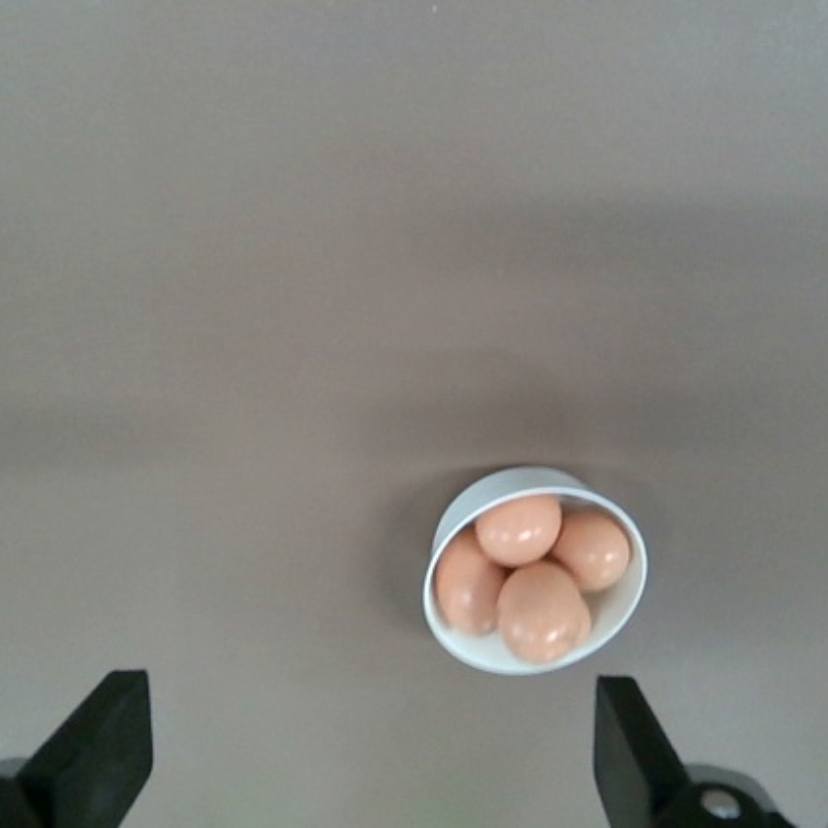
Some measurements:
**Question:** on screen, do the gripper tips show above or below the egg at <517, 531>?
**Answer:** below

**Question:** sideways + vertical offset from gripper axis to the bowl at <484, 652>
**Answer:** right by 4cm, down by 10cm

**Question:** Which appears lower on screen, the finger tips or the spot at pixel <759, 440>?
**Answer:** the finger tips

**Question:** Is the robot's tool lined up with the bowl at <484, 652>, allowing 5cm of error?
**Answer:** no

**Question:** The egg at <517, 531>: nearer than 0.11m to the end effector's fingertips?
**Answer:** no

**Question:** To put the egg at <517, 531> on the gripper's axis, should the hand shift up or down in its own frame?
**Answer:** down

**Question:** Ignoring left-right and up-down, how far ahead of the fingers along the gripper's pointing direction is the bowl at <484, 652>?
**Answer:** approximately 23cm

